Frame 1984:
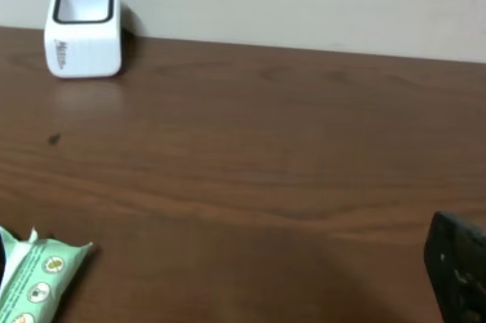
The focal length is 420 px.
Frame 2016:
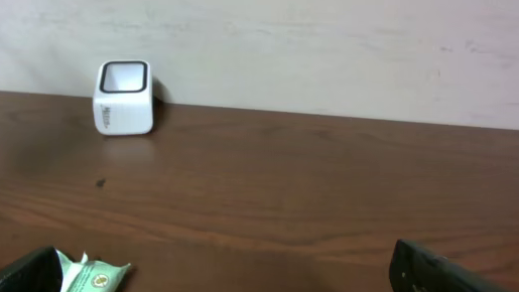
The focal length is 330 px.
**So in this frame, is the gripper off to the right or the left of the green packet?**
right

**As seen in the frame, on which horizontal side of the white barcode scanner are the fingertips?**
right

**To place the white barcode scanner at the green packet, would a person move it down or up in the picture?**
down

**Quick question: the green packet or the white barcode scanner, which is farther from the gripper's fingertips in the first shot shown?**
the white barcode scanner

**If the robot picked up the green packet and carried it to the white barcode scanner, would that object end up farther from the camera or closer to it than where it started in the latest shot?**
farther

